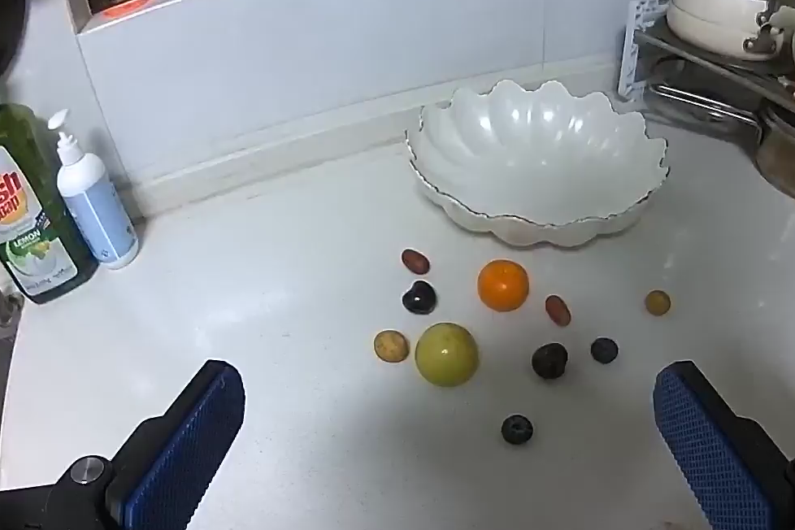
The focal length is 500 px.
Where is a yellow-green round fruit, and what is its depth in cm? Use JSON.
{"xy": [447, 354], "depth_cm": 35.4}
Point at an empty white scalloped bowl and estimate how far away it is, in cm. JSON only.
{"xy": [536, 167], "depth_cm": 58.6}
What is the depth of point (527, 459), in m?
0.32
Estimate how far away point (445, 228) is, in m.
0.52
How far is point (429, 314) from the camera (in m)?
0.43
